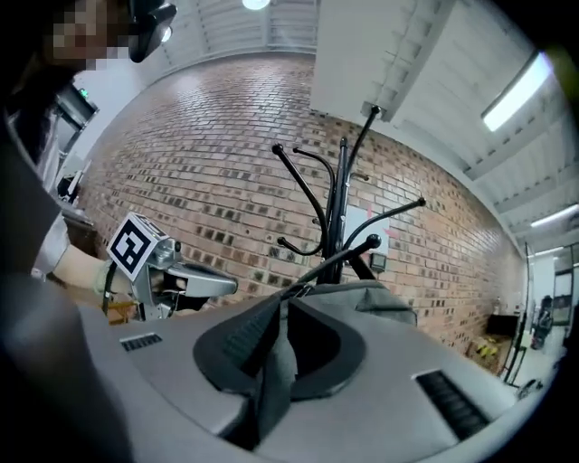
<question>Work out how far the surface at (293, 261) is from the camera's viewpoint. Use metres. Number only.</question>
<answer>0.600</answer>
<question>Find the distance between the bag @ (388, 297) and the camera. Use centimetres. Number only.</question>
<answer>15.4</answer>
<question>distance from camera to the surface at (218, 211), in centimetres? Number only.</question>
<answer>65.1</answer>
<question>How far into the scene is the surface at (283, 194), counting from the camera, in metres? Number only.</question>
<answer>0.676</answer>
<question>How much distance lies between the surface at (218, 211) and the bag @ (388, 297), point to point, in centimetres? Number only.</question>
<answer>73.0</answer>
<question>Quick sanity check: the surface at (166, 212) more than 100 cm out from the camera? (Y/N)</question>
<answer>N</answer>
